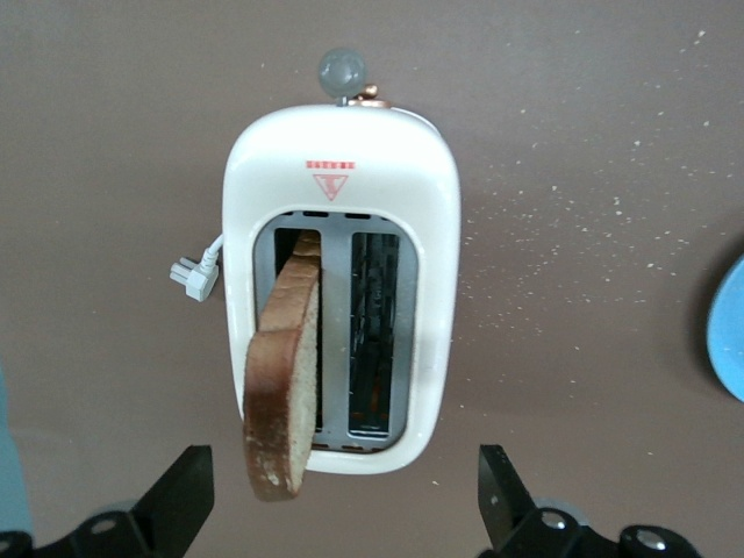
> Please report the up or down distance, in the wrist camera image, between the gripper's pointing line and the blue plate at <727, 310>. (Unit: cm)
Up 2.0 cm
> Looking at the gripper, is the blue plate at <727, 310> off to its left or its right?
Right
> Depth estimate for the blue plate at <727, 310>, please. (Unit: cm)
38.3 cm
